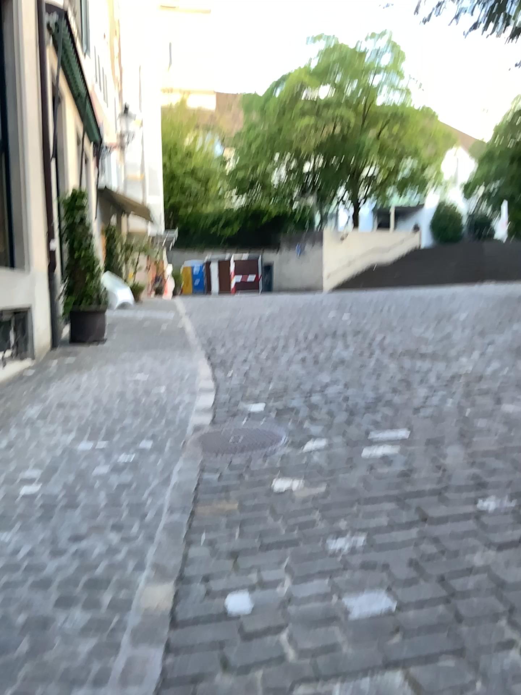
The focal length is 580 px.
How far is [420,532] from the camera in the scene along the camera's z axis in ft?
8.86

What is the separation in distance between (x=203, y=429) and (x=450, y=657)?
9.61 feet

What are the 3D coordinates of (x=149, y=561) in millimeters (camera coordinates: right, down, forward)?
(-478, 964, 2500)

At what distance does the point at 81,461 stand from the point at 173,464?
0.59 m

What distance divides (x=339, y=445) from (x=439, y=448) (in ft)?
2.20

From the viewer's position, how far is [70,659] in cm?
188

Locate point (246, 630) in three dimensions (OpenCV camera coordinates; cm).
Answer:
(-4, 102, 203)

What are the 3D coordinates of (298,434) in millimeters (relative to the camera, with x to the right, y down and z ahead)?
(296, 714, 4355)

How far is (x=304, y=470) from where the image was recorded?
141 inches

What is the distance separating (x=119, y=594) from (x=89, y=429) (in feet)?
7.43

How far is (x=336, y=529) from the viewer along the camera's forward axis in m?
2.76

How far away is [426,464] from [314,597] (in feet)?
5.22

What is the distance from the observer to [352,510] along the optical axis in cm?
296

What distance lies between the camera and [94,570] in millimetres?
2416

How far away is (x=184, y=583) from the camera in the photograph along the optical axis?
2334 millimetres

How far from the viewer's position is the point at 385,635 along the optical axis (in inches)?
77.9

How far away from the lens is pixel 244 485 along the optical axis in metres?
3.36
